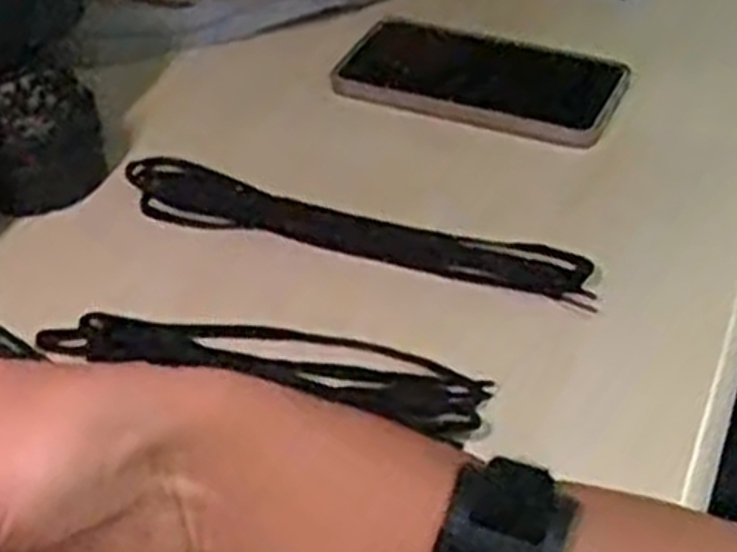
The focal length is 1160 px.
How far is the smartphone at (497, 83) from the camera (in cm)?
65.1
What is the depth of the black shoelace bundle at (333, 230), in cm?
55.6
